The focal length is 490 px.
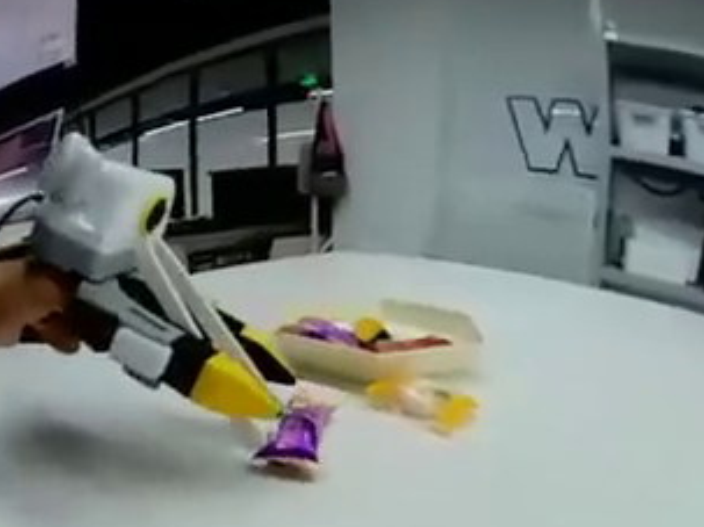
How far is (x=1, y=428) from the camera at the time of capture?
28.5 centimetres

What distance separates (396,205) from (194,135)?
223.3 centimetres

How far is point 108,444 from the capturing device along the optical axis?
0.906ft

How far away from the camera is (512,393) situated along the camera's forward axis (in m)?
0.397

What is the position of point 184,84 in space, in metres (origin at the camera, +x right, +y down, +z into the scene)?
(-1.439, -1.732, 4.133)

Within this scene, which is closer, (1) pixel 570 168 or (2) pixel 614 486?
(2) pixel 614 486

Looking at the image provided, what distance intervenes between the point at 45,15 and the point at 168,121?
12.731 ft

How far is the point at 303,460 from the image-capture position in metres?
0.272

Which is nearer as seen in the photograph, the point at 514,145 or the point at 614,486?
the point at 614,486

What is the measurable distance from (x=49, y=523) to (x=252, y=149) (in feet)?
13.059

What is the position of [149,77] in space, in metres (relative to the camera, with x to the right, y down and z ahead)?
(-1.729, -1.814, 4.004)

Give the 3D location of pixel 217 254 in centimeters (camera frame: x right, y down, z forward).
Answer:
(-67.1, -6.1, 241.1)

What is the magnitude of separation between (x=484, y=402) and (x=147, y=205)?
0.288m

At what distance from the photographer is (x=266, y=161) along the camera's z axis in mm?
3926

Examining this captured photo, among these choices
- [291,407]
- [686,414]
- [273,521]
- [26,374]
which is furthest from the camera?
[26,374]

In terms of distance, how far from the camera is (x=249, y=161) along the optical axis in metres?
3.984

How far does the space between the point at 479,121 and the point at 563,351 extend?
2.396 metres

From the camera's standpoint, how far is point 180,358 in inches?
9.26

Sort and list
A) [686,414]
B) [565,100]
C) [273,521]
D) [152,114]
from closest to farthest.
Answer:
1. [273,521]
2. [686,414]
3. [565,100]
4. [152,114]

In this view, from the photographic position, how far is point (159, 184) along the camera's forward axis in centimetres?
26.3

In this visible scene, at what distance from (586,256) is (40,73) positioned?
1225mm

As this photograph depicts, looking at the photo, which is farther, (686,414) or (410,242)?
(410,242)

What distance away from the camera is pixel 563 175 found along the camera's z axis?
254.8cm
